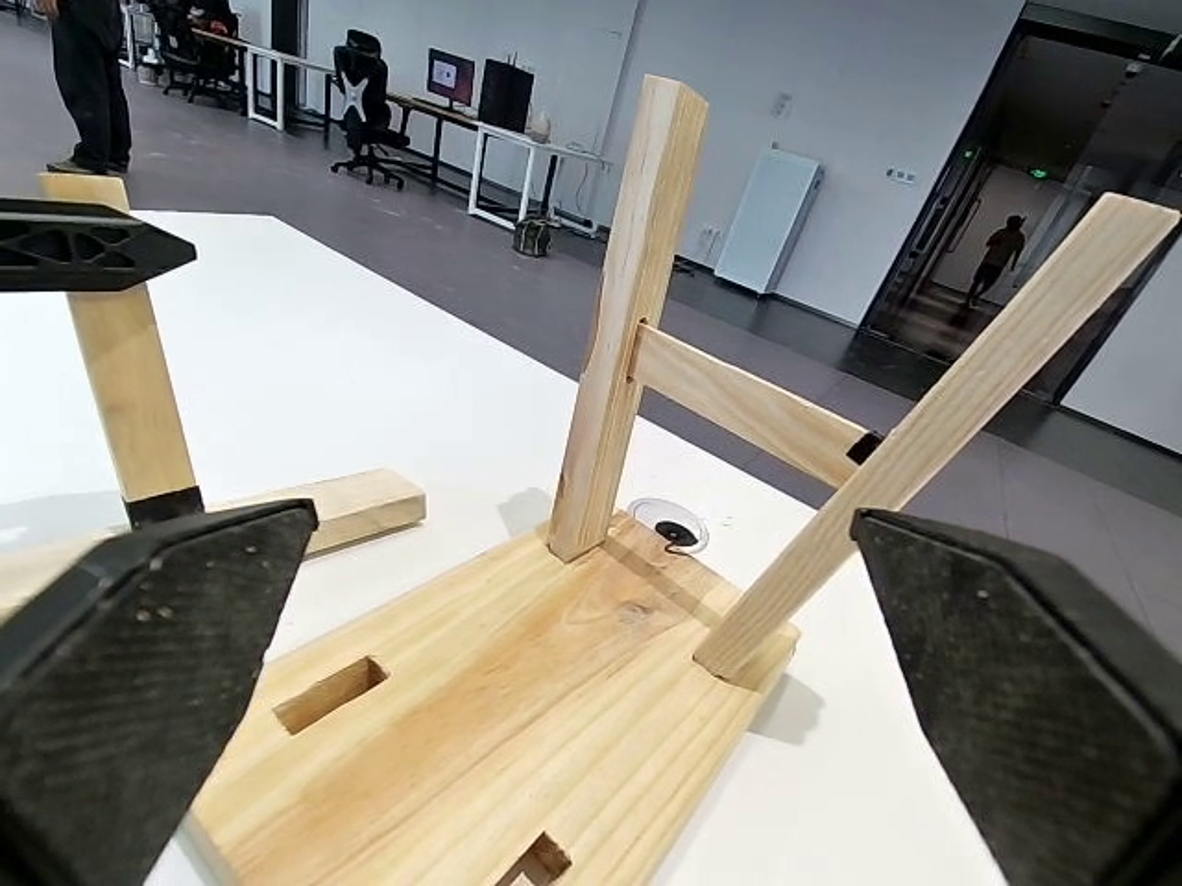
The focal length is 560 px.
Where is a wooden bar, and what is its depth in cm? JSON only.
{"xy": [1121, 229], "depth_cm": 15.0}
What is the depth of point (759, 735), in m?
0.25
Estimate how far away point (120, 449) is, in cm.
21.6
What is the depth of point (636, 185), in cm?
23.0
